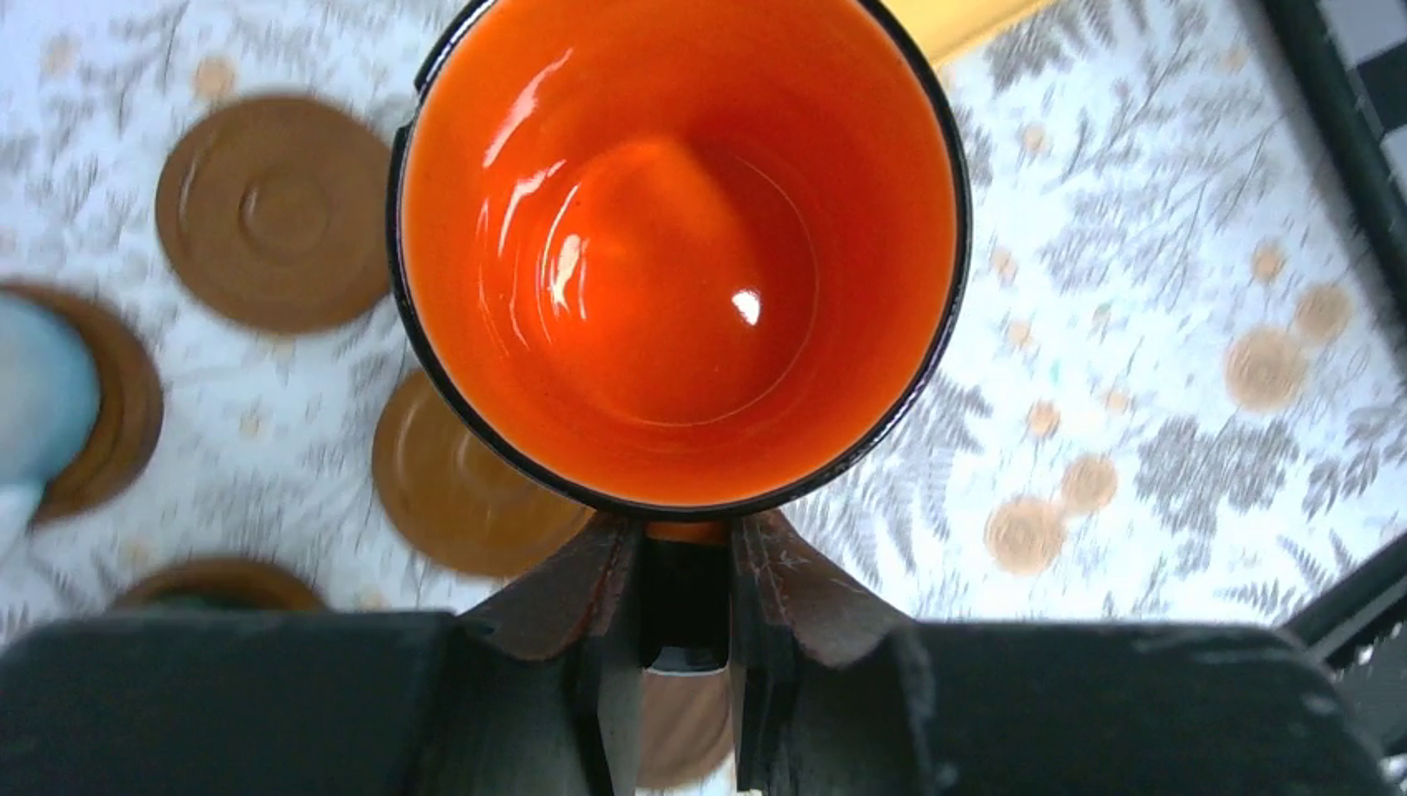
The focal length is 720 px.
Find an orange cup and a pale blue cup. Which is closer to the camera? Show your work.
Orange cup: at (681, 249), depth ~ 15.1 cm
Pale blue cup: at (35, 398), depth ~ 27.3 cm
Comparison: 15.1 < 27.3
Closer: orange cup
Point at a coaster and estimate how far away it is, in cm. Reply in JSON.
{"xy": [116, 407], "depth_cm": 31.0}
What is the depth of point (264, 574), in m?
0.32
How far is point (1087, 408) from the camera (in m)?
0.35
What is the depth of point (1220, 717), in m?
0.03
